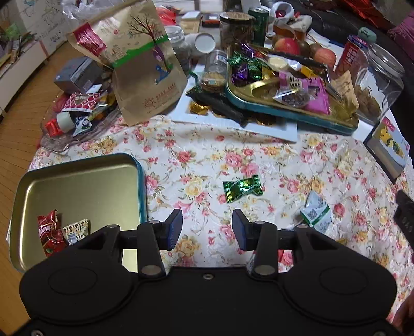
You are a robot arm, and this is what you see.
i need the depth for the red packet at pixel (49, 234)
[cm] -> ~21.9 centimetres
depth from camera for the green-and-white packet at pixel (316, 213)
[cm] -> ~23.4 centimetres
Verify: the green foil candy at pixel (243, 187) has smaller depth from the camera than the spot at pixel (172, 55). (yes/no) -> yes
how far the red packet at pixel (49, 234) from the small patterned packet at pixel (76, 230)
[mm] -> ~58 millimetres
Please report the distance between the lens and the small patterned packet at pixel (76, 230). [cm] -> ~23.7 centimetres
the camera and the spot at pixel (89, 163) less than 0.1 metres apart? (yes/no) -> no
